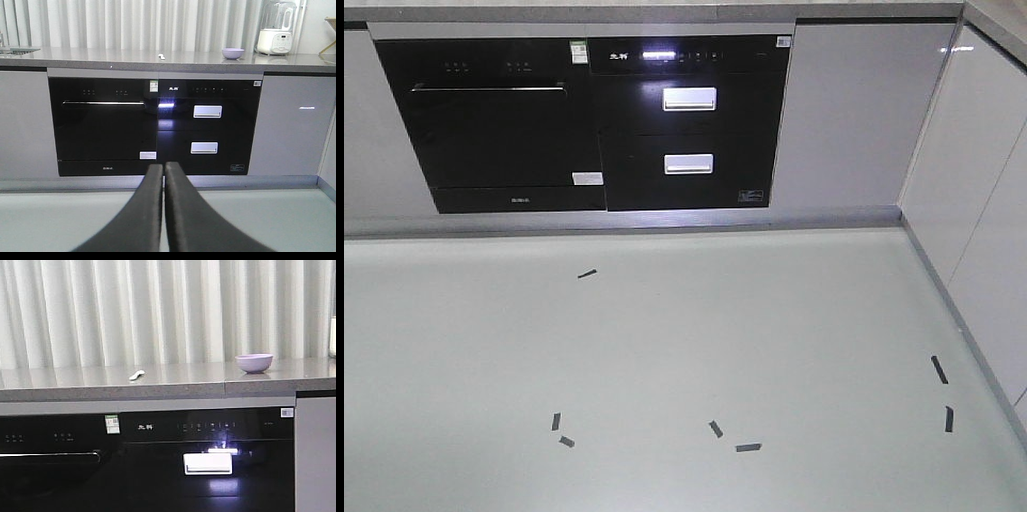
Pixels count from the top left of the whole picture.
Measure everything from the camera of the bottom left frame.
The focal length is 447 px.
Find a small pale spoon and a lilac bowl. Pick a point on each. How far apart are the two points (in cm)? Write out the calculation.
Small pale spoon: pixel (136, 374), depth ≈ 165.9 cm
Lilac bowl: pixel (253, 363), depth ≈ 153.1 cm
Gap in the image plane ≈ 42.2 cm
Depth gap = 165.9 - 153.1 = 12.8 cm
Distance = sqrt(gap in the image plane^2 + depth gap^2) = sqrt(42.2^2 + 12.8^2) = 44.1 cm
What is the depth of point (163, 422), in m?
1.496
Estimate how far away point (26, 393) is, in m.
1.506
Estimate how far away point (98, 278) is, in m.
1.986
